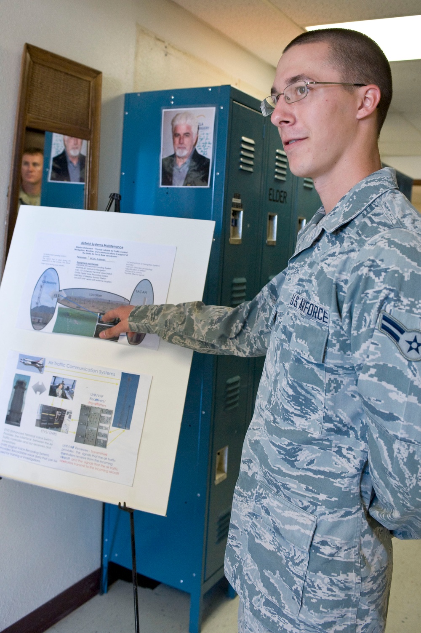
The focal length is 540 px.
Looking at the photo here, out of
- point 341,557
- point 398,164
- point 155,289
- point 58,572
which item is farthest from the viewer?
point 398,164

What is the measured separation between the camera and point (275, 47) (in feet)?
10.2

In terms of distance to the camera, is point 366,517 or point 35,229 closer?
point 366,517

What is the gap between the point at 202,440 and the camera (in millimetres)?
2152

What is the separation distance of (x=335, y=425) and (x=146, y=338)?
75 cm

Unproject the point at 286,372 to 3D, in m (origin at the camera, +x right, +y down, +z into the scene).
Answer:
(0.15, 0.11, 1.07)

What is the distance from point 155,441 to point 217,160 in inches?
42.8

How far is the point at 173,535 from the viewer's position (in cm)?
222

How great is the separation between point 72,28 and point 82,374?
4.31ft

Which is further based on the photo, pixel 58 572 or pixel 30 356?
pixel 58 572

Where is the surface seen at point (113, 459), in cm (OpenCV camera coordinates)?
(-28, 41, 156)

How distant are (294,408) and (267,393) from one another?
11 centimetres

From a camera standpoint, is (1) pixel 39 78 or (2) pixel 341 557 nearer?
(2) pixel 341 557

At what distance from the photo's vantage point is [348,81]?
3.56 feet

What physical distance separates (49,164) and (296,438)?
140 centimetres

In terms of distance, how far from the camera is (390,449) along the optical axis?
885 mm

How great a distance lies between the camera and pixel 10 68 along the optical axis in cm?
180

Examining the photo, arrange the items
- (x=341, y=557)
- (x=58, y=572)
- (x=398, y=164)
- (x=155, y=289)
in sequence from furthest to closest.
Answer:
(x=398, y=164) > (x=58, y=572) > (x=155, y=289) > (x=341, y=557)

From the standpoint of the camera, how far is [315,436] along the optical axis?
103 centimetres

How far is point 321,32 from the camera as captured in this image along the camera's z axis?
1115 mm

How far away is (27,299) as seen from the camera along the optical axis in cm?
168

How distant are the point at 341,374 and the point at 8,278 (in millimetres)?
1156

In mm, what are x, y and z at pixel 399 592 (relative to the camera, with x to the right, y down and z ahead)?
(912, 1331, 2604)
